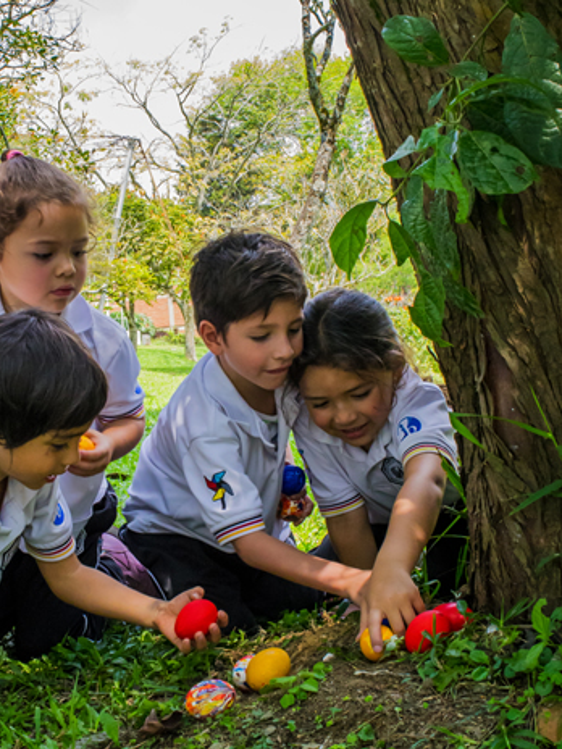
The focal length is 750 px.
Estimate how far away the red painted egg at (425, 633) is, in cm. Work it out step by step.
Edge pixels: (406, 648), (446, 616)
Real size: about 12.7 cm
Size in pixels = sqrt((446 - 406)^2 + (648 - 616)^2) = 51 px
Depth = focal length * real size / size in pixels = 750 * 12.7 / 51 = 186.8 cm
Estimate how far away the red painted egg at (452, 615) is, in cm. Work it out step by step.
Edge pixels: (442, 603), (461, 629)
Real size: about 8.2 cm
Size in pixels = sqrt((461 - 442)^2 + (629 - 603)^2) = 32 px
Depth = focal length * real size / size in pixels = 750 * 8.2 / 32 = 192.2 cm
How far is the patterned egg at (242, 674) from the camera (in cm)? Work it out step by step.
Edge pixels: (249, 653), (243, 690)
Real size: about 10.5 cm
Size in pixels = sqrt((249 - 243)^2 + (690 - 653)^2) = 37 px
Depth = focal length * real size / size in pixels = 750 * 10.5 / 37 = 212.8 cm
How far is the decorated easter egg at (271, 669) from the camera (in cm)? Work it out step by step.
Edge pixels: (246, 678), (288, 655)
Real size: about 13.2 cm
Size in pixels = sqrt((288 - 246)^2 + (678 - 655)^2) = 48 px
Depth = focal length * real size / size in pixels = 750 * 13.2 / 48 = 206.2 cm
